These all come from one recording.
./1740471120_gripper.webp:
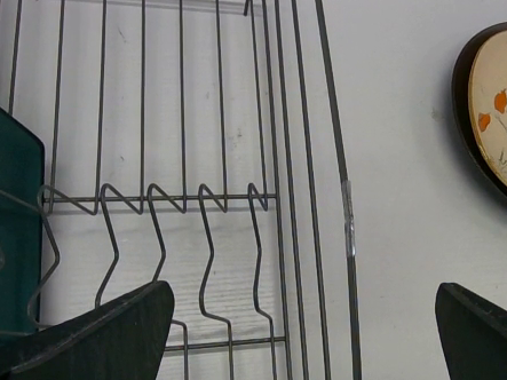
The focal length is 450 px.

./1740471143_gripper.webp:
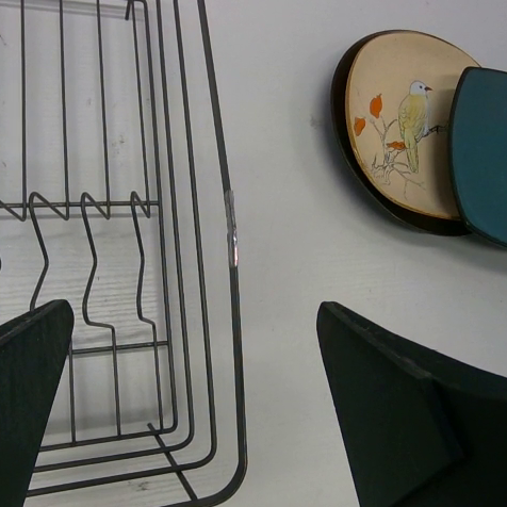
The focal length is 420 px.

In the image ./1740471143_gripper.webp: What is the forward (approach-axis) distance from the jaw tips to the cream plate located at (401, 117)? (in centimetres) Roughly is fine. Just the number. 29
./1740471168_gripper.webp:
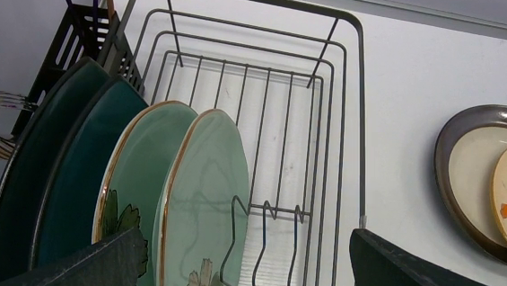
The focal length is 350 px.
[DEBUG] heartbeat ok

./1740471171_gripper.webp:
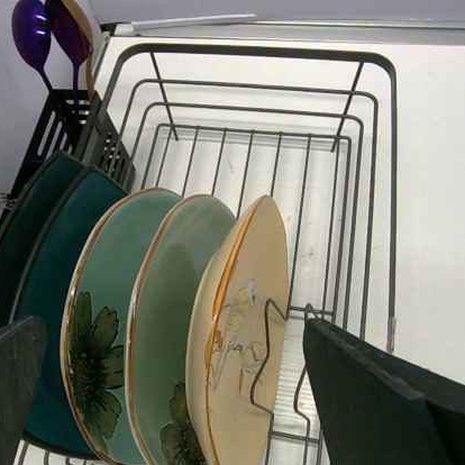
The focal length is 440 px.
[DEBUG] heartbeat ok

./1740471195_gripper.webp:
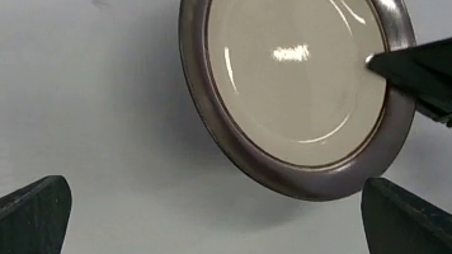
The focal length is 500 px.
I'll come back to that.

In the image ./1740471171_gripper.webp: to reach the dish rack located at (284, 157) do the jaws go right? Yes
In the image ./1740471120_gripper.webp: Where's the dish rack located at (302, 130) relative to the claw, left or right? left
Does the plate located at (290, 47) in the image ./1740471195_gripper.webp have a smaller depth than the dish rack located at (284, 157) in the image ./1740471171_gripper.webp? Yes
